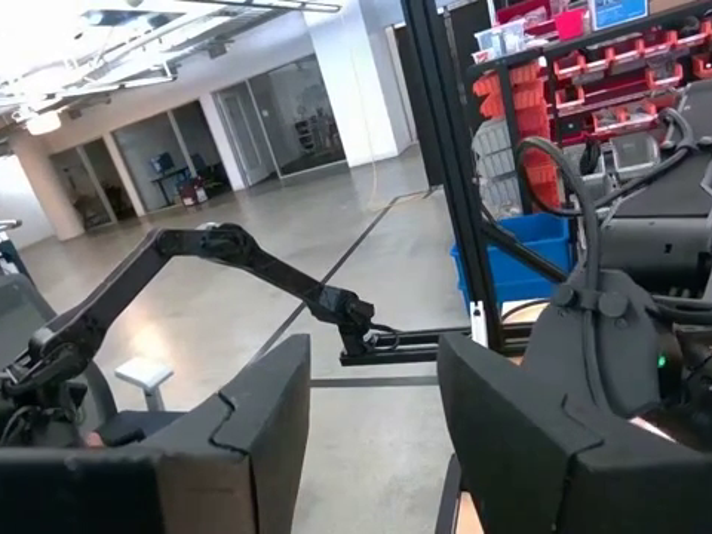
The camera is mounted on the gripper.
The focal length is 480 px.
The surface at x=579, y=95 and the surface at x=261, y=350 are 2.15 m apart.
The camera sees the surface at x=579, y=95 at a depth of 2.19 m.
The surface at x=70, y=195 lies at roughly 5.79 m from the camera.
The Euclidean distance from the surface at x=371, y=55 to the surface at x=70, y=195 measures 4.06 m.
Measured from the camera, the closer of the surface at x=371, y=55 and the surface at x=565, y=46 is the surface at x=565, y=46.
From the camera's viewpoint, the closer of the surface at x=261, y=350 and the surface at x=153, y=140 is the surface at x=261, y=350.
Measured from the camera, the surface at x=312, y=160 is 6.13 m away.
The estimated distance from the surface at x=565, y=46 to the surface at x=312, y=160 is 4.31 m.
